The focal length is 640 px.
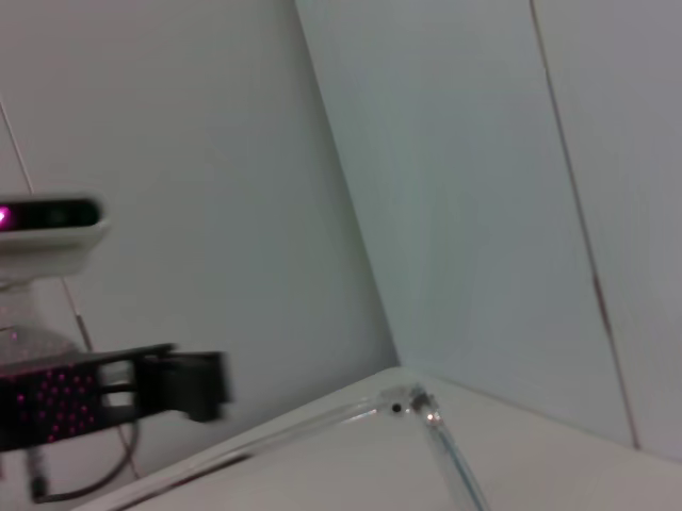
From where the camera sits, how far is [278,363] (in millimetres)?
756

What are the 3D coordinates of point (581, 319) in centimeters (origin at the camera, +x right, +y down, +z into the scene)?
(18.8, 5.1, 52.4)

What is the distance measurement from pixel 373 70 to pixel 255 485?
41.7 cm

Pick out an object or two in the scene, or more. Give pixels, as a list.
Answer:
- clear glasses (410, 405)

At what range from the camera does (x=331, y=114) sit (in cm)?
73.1

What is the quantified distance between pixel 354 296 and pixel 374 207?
0.125 m

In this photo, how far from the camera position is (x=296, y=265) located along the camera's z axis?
754mm

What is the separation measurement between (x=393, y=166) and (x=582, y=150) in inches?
9.24

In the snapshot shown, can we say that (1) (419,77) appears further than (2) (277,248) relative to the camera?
No

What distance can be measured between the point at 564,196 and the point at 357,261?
33.3cm

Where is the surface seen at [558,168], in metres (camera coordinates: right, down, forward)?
(0.159, -0.067, 0.490)

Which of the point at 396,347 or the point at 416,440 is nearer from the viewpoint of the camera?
the point at 416,440

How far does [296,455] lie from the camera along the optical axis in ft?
2.146

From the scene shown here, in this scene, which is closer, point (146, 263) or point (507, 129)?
point (507, 129)

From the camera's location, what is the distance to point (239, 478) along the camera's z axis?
25.10 inches

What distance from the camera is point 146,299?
0.687 meters

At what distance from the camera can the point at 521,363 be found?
1.988 feet

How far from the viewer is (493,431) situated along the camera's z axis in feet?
1.969
